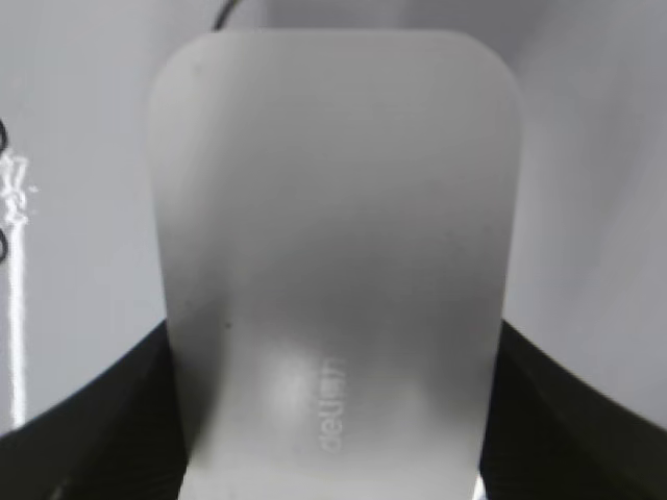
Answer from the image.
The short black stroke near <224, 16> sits 17.9 cm from the camera.
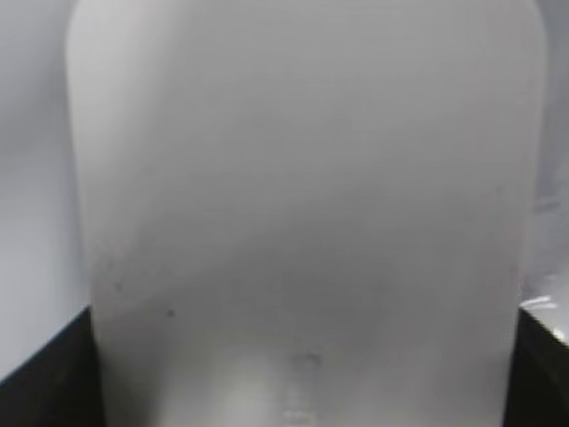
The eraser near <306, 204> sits 8.9 cm from the camera.
